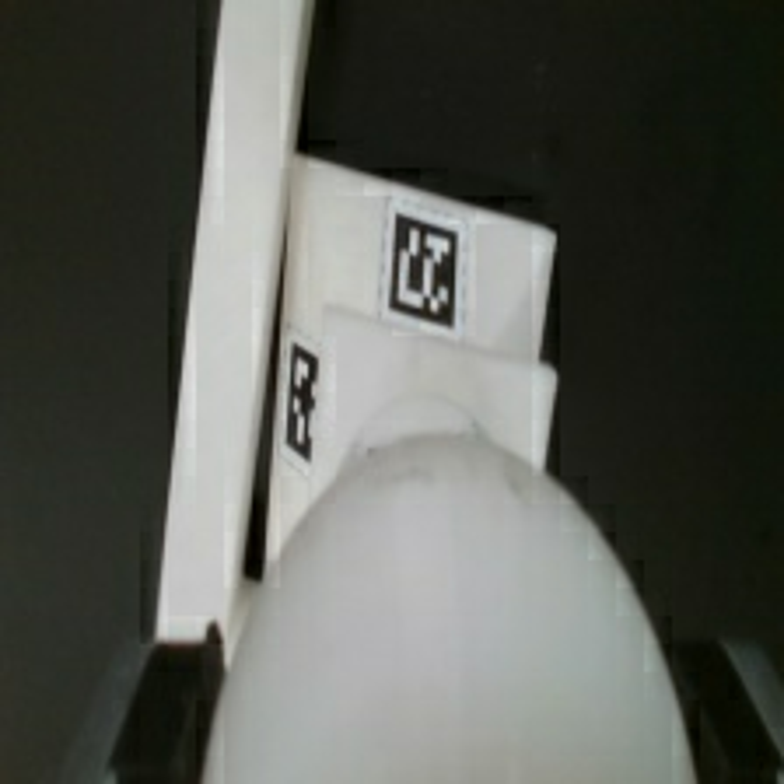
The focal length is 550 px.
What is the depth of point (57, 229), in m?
0.177
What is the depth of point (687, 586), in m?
0.212
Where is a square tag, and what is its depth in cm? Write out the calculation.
Position in the image: (421, 278)
Opposite edges: (382, 265), (463, 269)
Apparent span = √((463 − 382)² + (269 − 265)²) = 81 px
True span ≈ 2.6 cm
Distance = focal length × true span ÷ apparent span = 550 × 2.6 ÷ 81 = 17.7 cm
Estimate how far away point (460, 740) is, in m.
0.058
